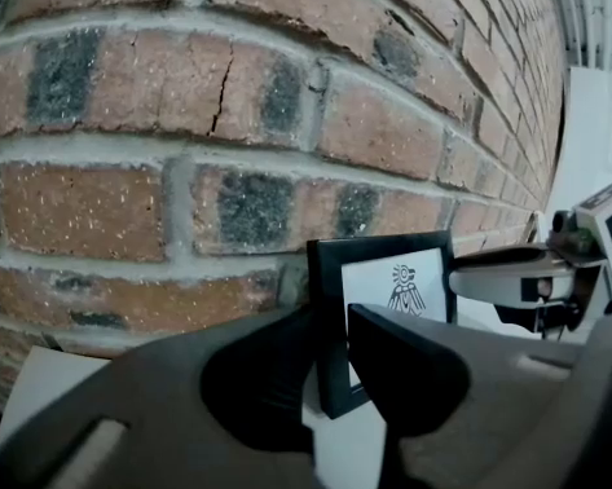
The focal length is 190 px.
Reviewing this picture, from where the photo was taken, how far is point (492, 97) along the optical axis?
0.12m

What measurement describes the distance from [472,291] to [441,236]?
55 mm

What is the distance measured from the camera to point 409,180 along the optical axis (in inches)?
5.11

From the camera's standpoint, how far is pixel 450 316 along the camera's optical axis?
0.488ft

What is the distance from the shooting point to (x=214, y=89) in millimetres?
65

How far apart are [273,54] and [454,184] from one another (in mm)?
194

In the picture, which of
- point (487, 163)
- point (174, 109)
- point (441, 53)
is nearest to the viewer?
point (174, 109)

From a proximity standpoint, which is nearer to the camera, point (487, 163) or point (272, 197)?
point (272, 197)

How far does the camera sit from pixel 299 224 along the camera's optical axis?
11.2 cm

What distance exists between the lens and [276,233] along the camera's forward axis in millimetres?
110

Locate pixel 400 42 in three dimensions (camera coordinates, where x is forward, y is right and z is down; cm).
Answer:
(7.3, 5.6, -12.6)

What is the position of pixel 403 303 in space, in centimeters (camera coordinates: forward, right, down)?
(13.2, 7.0, 4.5)

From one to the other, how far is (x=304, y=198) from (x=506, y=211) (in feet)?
1.53

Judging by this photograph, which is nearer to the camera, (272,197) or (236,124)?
(236,124)

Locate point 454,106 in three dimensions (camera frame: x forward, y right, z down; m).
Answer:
(0.112, 0.127, -0.116)

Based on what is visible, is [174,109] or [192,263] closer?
[174,109]

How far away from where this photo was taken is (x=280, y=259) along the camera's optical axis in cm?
11.9

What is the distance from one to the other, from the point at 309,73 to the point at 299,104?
0.02m

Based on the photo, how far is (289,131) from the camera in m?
0.09

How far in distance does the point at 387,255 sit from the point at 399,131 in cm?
8.6

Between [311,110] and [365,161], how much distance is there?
0.149ft

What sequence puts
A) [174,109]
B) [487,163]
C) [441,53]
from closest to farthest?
[174,109], [441,53], [487,163]

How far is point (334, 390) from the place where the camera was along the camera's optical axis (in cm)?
11.5
